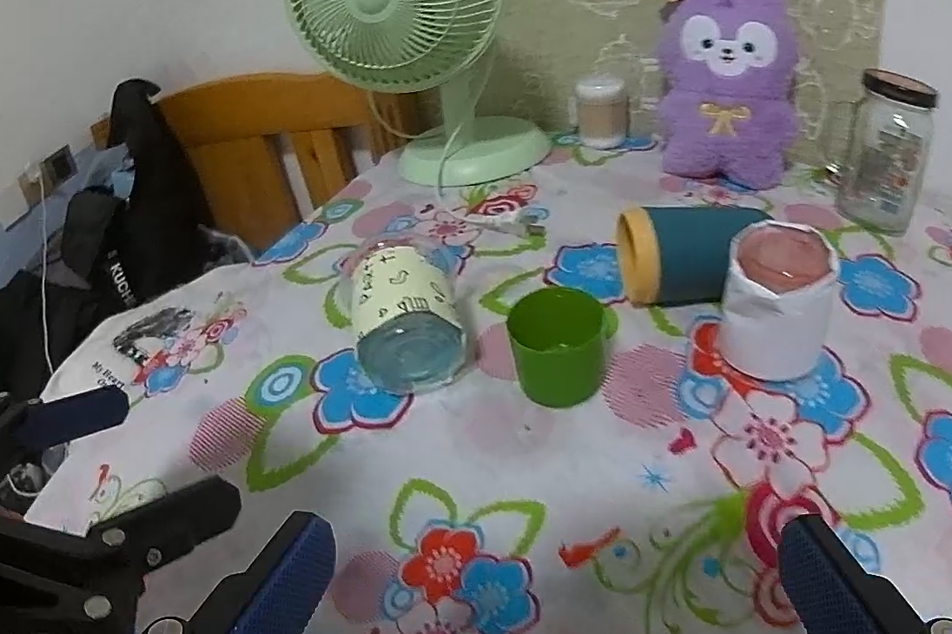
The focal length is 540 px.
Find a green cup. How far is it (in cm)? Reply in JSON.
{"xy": [556, 326], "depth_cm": 30.4}
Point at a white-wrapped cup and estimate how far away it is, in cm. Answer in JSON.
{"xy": [773, 334], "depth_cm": 27.4}
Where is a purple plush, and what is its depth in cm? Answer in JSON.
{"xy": [730, 52], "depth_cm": 41.7}
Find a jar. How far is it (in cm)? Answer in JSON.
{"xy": [894, 115], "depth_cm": 34.8}
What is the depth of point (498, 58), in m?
0.58
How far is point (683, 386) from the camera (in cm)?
30.0
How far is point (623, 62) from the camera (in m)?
0.54
